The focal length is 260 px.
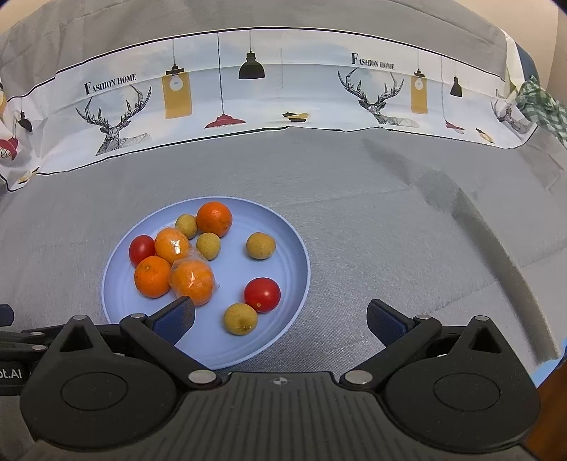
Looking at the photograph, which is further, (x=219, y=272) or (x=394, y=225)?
(x=394, y=225)

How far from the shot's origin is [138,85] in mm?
458

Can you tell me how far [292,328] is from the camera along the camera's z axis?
22.2 centimetres

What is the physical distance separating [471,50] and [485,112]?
0.225 meters

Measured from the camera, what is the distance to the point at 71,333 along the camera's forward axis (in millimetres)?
64

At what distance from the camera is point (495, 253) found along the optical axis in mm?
273

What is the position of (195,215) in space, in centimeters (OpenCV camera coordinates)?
(-10.1, -2.6, 30.0)

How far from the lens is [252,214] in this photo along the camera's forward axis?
29.6cm

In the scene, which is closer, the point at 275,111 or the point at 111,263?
the point at 111,263

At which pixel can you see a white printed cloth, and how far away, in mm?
(284, 82), 527 mm

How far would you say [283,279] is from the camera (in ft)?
0.826

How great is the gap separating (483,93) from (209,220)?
964 mm

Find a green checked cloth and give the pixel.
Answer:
[542, 103]

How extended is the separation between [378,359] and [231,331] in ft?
0.522

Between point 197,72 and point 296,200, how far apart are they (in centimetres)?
39.4

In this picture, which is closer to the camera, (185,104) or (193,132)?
(193,132)

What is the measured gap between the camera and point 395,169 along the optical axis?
1.291 ft

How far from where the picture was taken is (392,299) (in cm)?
24.4

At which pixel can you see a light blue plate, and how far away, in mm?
[284,248], 273 mm

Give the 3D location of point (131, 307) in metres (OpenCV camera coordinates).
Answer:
(-0.144, 0.068, 0.221)
